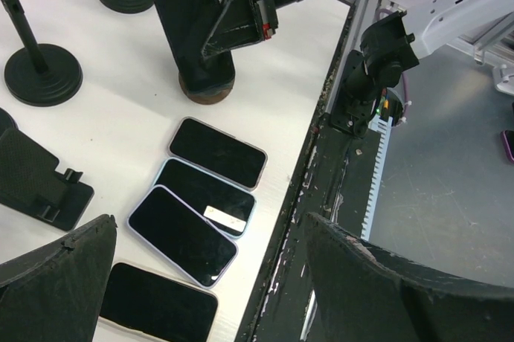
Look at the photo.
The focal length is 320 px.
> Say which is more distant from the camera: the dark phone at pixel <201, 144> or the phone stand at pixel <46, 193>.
the dark phone
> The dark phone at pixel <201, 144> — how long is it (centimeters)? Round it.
15 centimeters
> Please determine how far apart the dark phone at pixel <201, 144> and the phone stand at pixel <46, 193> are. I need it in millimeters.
231 millimeters
